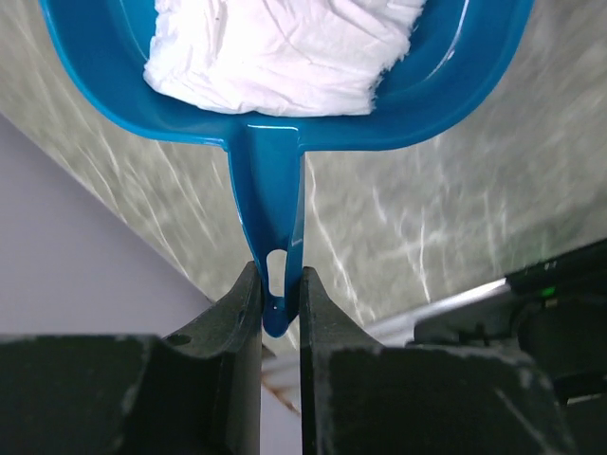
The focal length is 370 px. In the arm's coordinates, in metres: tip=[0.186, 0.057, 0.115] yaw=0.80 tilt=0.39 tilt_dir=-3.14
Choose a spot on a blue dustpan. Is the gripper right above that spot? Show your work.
Blue dustpan: pixel (275, 161)
Going straight down, the gripper lands at: (343, 164)
Offset right in the picture ≈ 0.001 m
Offset up in the picture ≈ 0.053 m
Picture right, in the arm's axes = (cos(yaw), sin(yaw)) = (cos(0.80), sin(0.80)) = (0.697, 0.717)
Picture up, in the arm's axes = (-sin(yaw), cos(yaw)) = (-0.717, 0.697)
Move = offset right × picture right + offset up × picture up = 0.001 × (0.697, 0.717) + 0.053 × (-0.717, 0.697) = (-0.037, 0.038) m
Goal = tip + move = (0.186, 0.057) + (-0.037, 0.038) = (0.149, 0.095) m
Distance to move = √((-0.037)² + 0.038²) = 0.053 m
Lined up (within 0.02 m)? 0.053 ≥ 0.02, so no
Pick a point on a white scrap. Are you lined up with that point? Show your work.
White scrap: pixel (285, 47)
Going straight down, the gripper lands at: (343, 164)
Offset right in the picture ≈ 0.005 m, ignoring height (the point only appears left of the landing spot because of the viewpoint)
Offset up in the picture ≈ 0.084 m
Picture right, in the arm's axes = (cos(yaw), sin(yaw)) = (cos(0.80), sin(0.80)) = (0.697, 0.717)
Picture up, in the arm's axes = (-sin(yaw), cos(yaw)) = (-0.717, 0.697)
Move = offset right × picture right + offset up × picture up = 0.005 × (0.697, 0.717) + 0.084 × (-0.717, 0.697) = (-0.057, 0.062) m
Goal = tip + move = (0.186, 0.057) + (-0.057, 0.062) = (0.129, 0.119) m
Distance to move = √((-0.057)² + 0.062²) = 0.084 m
Lined up (within 0.02 m)? 0.084 ≥ 0.02, so no
